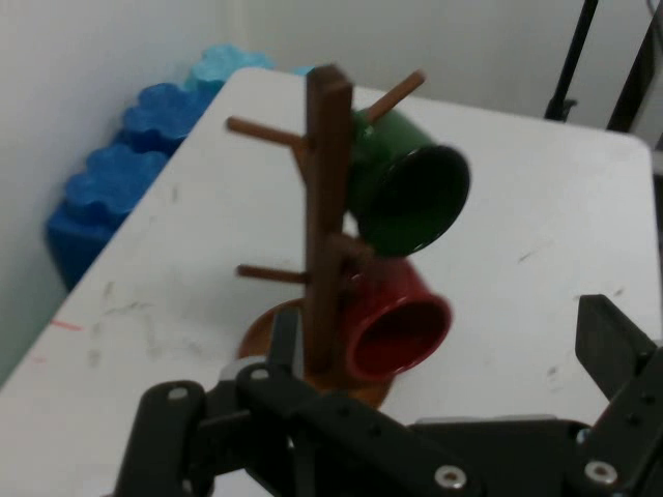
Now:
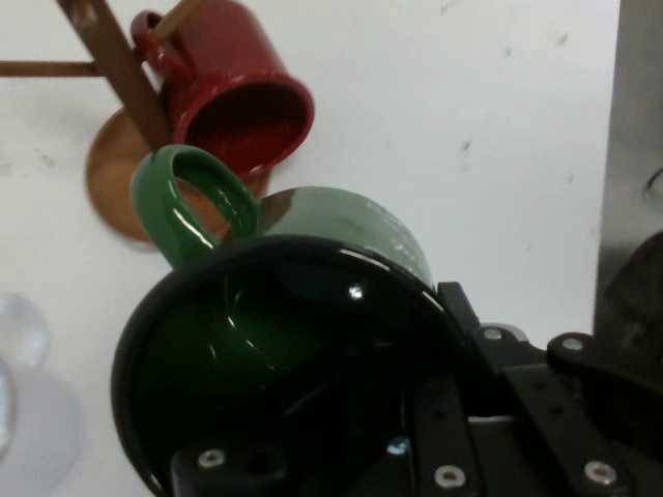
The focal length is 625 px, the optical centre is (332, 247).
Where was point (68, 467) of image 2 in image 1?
out of view
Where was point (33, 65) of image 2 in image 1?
[270, 272]
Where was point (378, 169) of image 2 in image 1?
[482, 383]
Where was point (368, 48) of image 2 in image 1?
[464, 284]
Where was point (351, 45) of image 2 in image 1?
[450, 281]
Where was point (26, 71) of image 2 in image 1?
[264, 276]
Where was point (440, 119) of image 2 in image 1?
[530, 347]
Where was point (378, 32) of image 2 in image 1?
[471, 274]
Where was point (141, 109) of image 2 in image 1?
[324, 313]
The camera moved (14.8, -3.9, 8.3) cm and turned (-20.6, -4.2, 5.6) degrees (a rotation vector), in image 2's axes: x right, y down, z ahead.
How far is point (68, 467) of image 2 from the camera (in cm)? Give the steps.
Match in image 1: out of view, so can't triangulate
Estimated depth ≈ 43.3 cm
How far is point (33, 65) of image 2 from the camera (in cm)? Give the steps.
Match in image 1: (270, 272)
Lens distortion: small
With the camera's turn undone = (270, 272) rotated by (20.6, 4.2, -5.6) degrees = (306, 45)
Shift in x = 306 - 33 = 273 px
Pixels from centre = 306 - 332 = -26 px
Depth = (focal length · move right - pixels from centre · move ahead) / shift = (625 · 14.8 - (-26) · 8.3) / 273 = (9250 - (-215.8)) / 273 = 9465.8 / 273 = 34.7 cm
